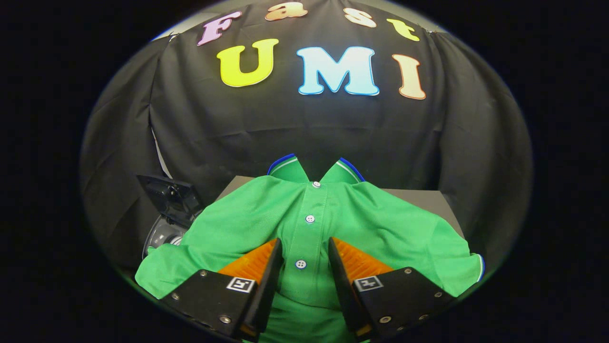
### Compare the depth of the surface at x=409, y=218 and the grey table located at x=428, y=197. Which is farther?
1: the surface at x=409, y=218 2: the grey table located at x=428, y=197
2: the grey table located at x=428, y=197

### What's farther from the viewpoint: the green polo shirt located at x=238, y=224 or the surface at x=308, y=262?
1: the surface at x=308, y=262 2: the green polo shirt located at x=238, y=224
2: the green polo shirt located at x=238, y=224

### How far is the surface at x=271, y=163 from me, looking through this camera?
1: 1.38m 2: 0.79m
2: 0.79m

